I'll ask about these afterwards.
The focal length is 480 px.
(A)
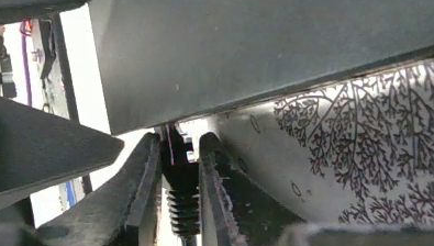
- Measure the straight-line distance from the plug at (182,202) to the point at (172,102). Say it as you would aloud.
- four centimetres
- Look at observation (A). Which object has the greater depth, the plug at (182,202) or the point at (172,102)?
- the plug at (182,202)
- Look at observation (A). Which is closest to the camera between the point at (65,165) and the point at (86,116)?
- the point at (65,165)
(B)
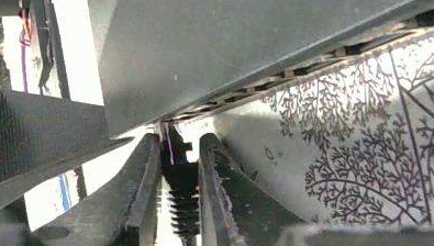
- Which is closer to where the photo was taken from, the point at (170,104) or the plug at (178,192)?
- the point at (170,104)
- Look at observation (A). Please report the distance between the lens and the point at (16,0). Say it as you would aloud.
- thirteen centimetres
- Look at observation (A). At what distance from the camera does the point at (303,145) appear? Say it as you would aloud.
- eleven centimetres
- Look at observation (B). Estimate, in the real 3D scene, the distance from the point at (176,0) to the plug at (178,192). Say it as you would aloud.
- six centimetres
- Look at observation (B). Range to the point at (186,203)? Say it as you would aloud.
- fourteen centimetres
